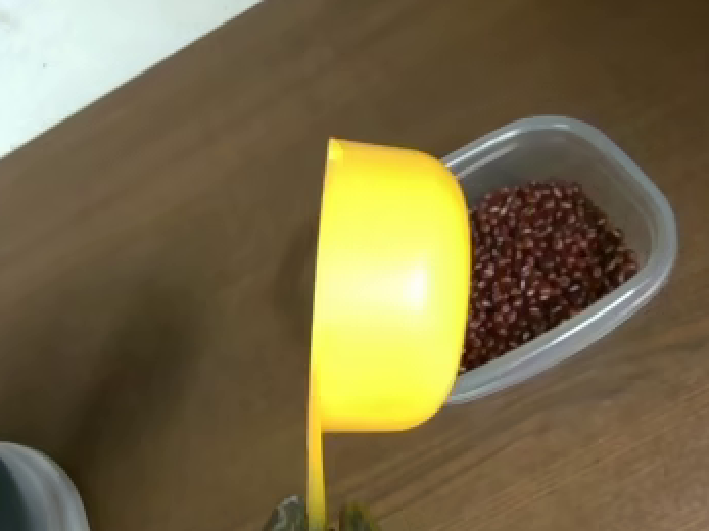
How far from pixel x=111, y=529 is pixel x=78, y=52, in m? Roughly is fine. 0.37 metres
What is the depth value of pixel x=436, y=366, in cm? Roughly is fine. 11 centimetres
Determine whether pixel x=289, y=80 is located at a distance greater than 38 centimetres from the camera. yes
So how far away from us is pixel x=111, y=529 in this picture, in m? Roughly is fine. 0.39 metres
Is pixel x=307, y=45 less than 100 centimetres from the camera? yes
